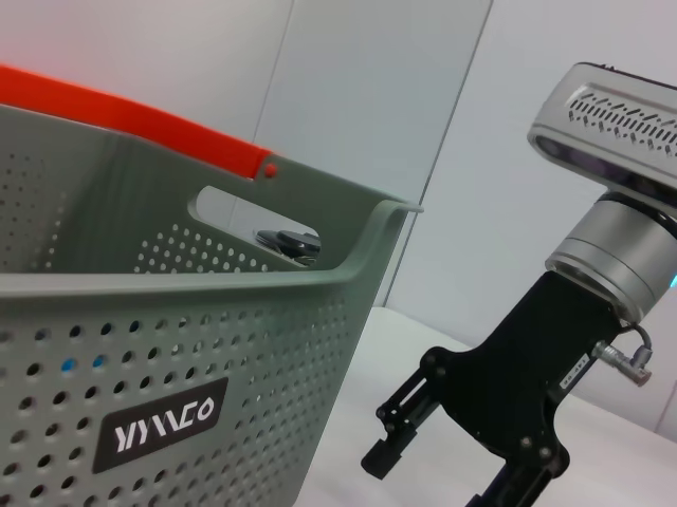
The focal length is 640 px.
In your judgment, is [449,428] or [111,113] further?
[449,428]

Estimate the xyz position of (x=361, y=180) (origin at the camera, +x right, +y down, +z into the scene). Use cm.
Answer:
(3.6, -9.6, 79.1)

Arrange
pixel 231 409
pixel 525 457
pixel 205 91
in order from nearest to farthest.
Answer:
pixel 231 409 → pixel 525 457 → pixel 205 91

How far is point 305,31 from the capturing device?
0.62 m

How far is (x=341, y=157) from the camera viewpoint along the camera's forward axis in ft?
2.43

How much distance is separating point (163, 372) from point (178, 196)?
261mm

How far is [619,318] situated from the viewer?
0.34 meters

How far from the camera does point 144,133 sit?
0.46 metres

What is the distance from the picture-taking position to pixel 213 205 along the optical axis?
1.977 feet

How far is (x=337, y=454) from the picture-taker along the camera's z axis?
1.542 ft

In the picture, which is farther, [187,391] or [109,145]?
[109,145]

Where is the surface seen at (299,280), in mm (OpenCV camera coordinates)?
(-13, 9, 252)

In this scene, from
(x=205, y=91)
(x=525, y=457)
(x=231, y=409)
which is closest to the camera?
(x=231, y=409)

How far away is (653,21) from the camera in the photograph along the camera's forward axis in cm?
80.1

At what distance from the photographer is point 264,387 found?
27.7 cm

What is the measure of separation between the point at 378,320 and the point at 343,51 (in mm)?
367

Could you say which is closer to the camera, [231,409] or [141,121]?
[231,409]

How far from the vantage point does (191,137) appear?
17.73 inches

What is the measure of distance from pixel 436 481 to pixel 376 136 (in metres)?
0.44

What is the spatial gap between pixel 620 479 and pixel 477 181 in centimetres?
43.6

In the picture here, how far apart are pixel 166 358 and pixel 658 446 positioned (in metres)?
0.70

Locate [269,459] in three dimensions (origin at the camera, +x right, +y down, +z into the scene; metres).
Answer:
(-0.030, 0.096, 0.308)

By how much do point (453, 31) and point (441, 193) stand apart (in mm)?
219
